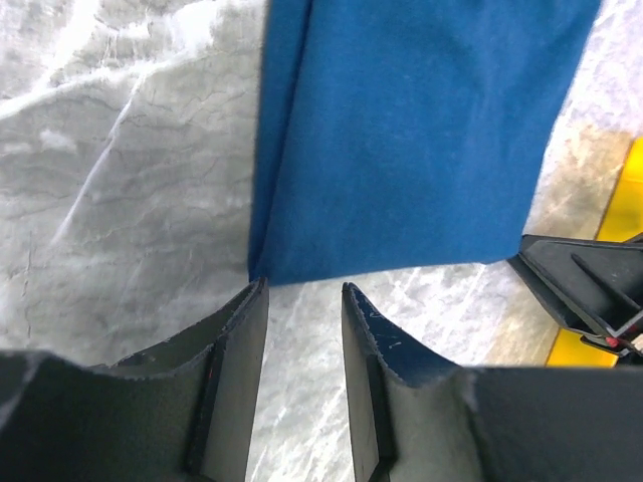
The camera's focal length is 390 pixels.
- Estimate the distance that separates pixel (241, 78) and pixel (100, 154). Use millimeters.
- Looks like 54 millimeters.
- does pixel (100, 154) sit closer to the lens than pixel (423, 205) does
- Yes
- Report the depth value at pixel (241, 78). Use millimeters.
- I'd say 139 millimeters.
- How far is pixel (32, 95) from where the picture was taken in millimeters?
- Looks like 105 millimeters.
- If you stretched a string from pixel (479, 302) straight to pixel (423, 205), how long would it be in millimeters?
- Looks like 152 millimeters.
- what's the real distance pixel (305, 72) to pixel (274, 98)
Use millimeters.
- Looks like 15 millimeters.
- How far does pixel (305, 72) lie from the point of view of this shot in millimeters?
- Roughly 147 millimeters.
- What's the difference between how far pixel (479, 302) is and how far pixel (274, 98) is from the camera in millimeters?
- Roughly 166 millimeters.
